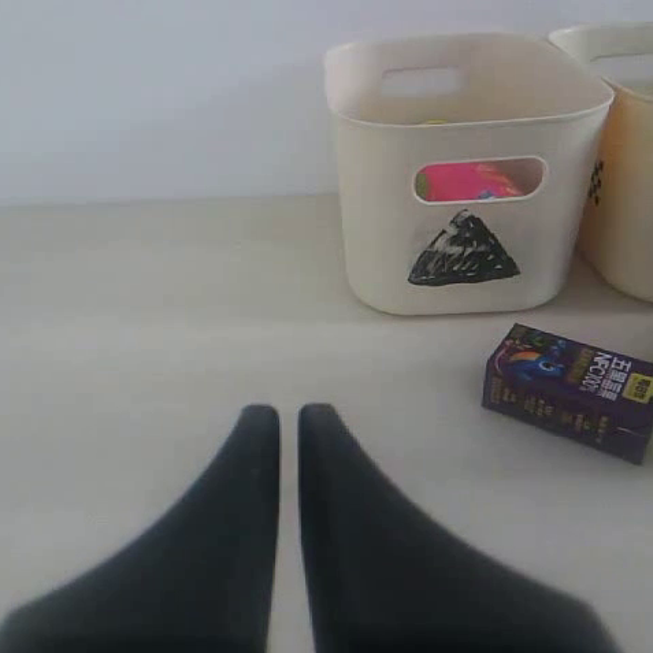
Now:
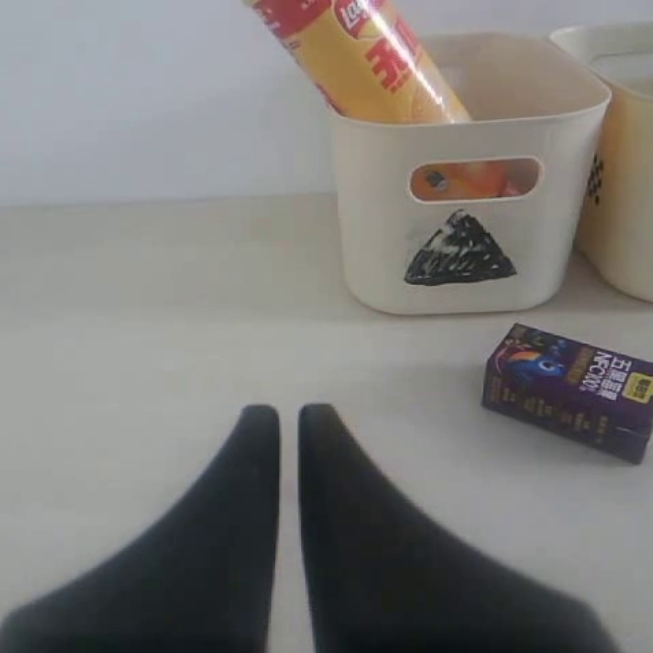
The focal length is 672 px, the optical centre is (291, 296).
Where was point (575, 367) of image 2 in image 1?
[575, 367]
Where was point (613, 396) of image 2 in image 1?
[613, 396]
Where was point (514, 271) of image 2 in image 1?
[517, 271]
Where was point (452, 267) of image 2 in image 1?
[456, 267]
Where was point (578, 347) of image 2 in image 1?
[578, 347]
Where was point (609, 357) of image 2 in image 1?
[609, 358]
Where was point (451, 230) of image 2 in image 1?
[455, 231]
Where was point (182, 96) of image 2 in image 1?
[184, 95]
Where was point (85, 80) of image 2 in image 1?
[86, 78]
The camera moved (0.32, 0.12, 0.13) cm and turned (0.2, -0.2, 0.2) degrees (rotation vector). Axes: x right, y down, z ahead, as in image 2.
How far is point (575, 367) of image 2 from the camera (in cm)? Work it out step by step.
Same point in image 1: (575, 367)
Lens distortion: small
Corrected for the turn = (575, 367) rotated by (-0.2, 0.2, -0.2) degrees = (578, 368)
Parallax in x = 578 − 575 = 3 px, too small to triangulate
Estimated depth ≈ 37.4 cm
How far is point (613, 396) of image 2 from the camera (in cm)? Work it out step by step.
Same point in image 1: (613, 396)
Lens distortion: small
Corrected for the turn = (613, 396) rotated by (-0.2, 0.2, -0.2) degrees = (616, 397)
Parallax in x = 616 − 613 = 3 px, too small to triangulate
Estimated depth ≈ 35.4 cm
